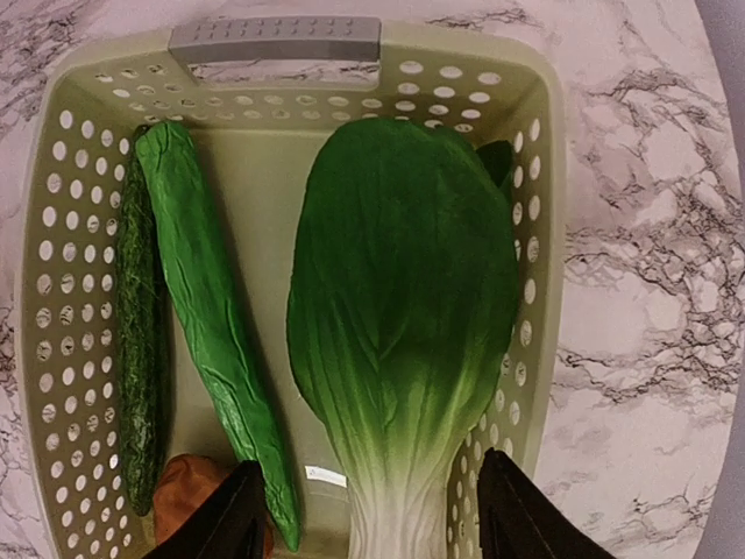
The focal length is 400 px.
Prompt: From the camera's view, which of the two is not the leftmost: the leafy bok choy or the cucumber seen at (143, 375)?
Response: the leafy bok choy

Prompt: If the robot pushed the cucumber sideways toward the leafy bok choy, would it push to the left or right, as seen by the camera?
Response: right

